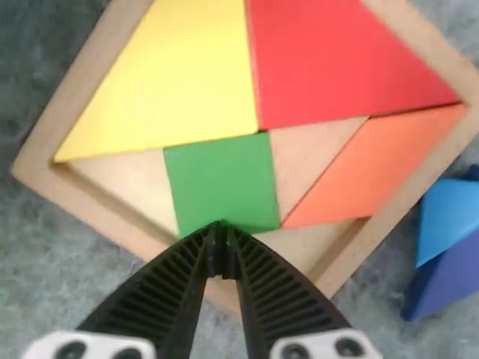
1. Estimate the green square at (221, 180)'s real width, not how big it looks in the image.
(A) 36 mm (B) 14 mm (C) 22 mm (D) 9 mm
A
